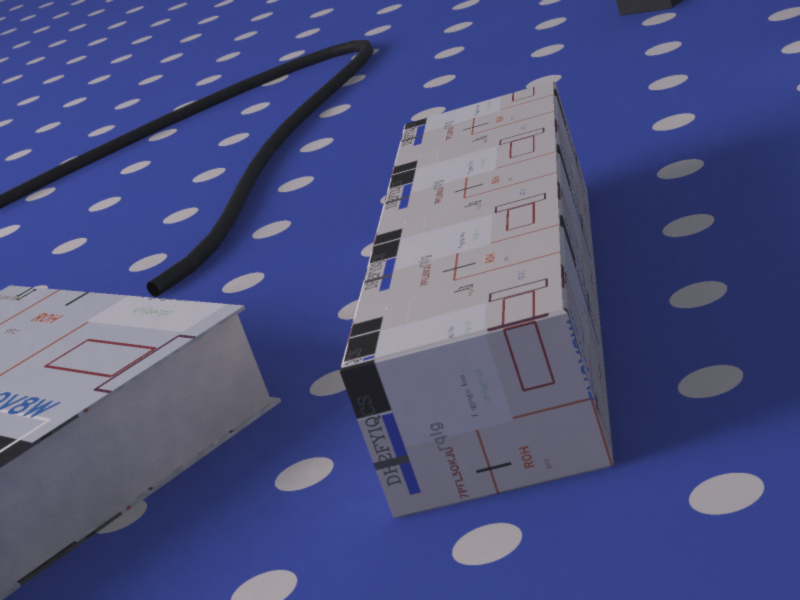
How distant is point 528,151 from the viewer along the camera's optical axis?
1.408 ft

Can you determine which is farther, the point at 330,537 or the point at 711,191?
the point at 711,191

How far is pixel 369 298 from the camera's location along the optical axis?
0.36 meters

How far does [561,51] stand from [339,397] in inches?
12.09

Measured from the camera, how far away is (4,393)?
1.350 ft

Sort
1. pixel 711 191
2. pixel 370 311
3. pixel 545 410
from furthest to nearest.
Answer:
1. pixel 711 191
2. pixel 370 311
3. pixel 545 410

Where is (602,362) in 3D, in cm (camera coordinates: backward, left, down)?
(-37.8, -4.9, 1.5)

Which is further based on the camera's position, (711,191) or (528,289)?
(711,191)

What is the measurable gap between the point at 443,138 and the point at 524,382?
0.505ft

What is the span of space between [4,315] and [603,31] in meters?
0.32

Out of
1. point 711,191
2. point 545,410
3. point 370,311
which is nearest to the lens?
point 545,410

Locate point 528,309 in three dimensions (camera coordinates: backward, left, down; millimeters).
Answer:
(-328, -27, 2)

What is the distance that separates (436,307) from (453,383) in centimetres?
2.2

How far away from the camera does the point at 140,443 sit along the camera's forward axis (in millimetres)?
396

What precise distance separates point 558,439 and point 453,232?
0.07 meters

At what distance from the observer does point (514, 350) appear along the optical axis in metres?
0.33

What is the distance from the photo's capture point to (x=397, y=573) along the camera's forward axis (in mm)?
324

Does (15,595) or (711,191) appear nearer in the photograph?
(15,595)

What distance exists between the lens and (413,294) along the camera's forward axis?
357 millimetres

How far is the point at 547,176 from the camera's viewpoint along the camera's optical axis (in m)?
0.40

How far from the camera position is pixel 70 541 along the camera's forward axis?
0.38 m

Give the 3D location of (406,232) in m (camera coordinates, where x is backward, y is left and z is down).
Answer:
(-0.399, -0.002, -0.017)

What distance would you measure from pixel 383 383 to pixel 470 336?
0.071 feet
